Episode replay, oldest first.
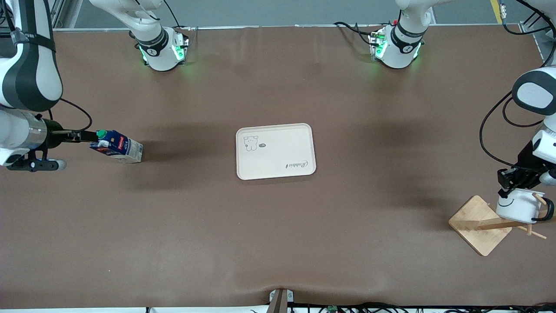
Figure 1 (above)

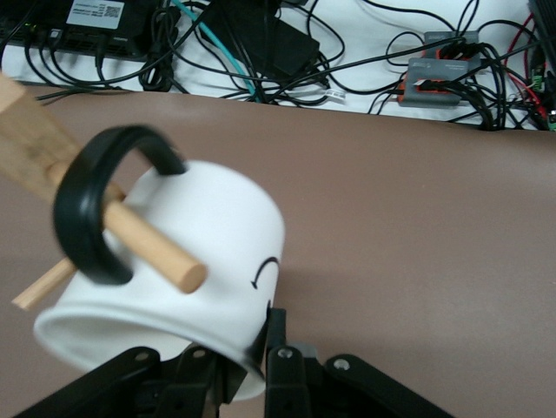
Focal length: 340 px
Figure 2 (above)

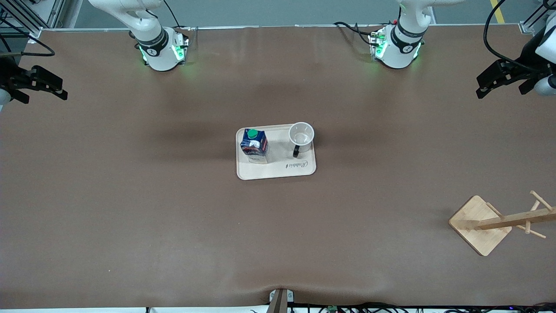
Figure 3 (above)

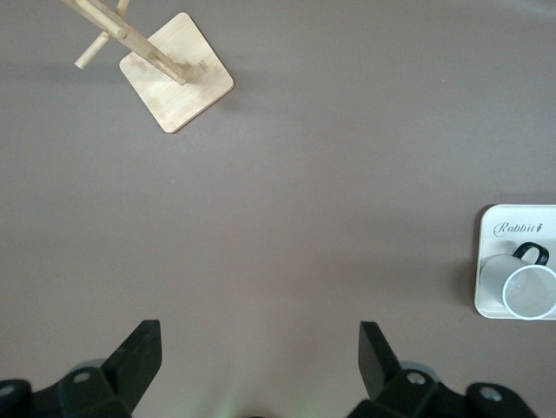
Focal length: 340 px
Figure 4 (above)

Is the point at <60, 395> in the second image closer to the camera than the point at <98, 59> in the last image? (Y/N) Y
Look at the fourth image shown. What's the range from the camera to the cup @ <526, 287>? 62.0 centimeters
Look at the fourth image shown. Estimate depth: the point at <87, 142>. 64.9 centimeters
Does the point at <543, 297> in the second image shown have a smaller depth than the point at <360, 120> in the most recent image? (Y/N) Y
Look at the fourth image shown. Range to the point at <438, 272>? 64.5 centimeters
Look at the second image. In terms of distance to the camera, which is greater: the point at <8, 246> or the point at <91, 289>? The point at <8, 246>
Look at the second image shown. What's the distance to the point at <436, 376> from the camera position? 40.0 centimeters
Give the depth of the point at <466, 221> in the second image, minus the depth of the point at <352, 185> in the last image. -16.4 centimeters
